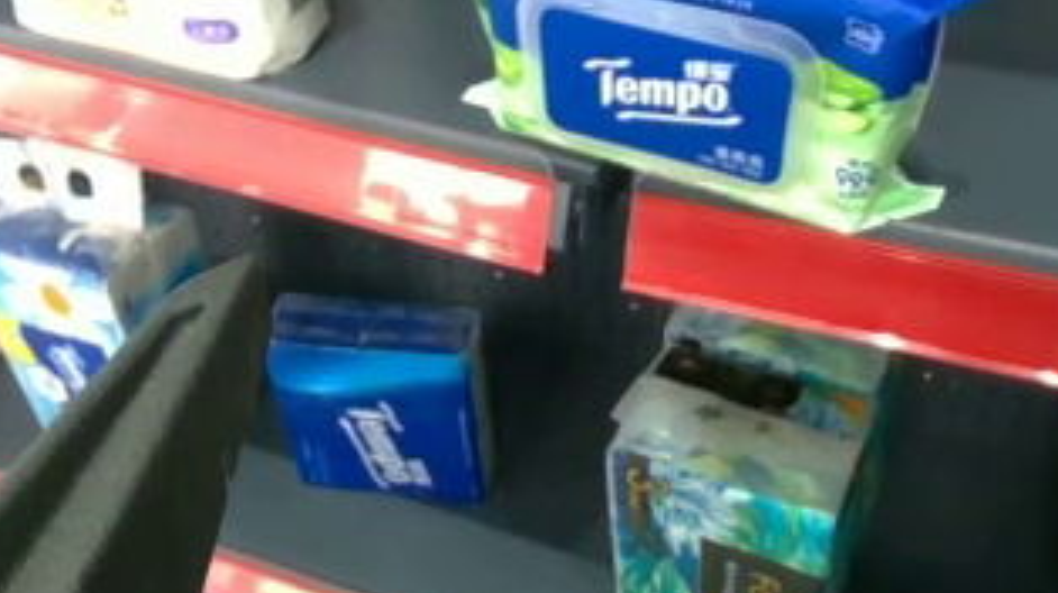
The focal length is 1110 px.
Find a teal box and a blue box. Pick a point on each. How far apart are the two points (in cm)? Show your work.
Teal box: pixel (69, 281), depth ~ 64.4 cm
Blue box: pixel (375, 365), depth ~ 66.6 cm
Gap in the image plane ~ 18.2 cm
Depth gap = 66.6 - 64.4 = 2.2 cm
Total distance = sqrt(gap in the image plane**2 + depth gap**2) = sqrt(18.2**2 + 2.2**2) = 18.3 cm
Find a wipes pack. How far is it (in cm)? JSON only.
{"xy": [712, 52], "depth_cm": 35.9}
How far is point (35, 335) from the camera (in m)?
0.685
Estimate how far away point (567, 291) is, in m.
0.830
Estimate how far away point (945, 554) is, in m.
0.732
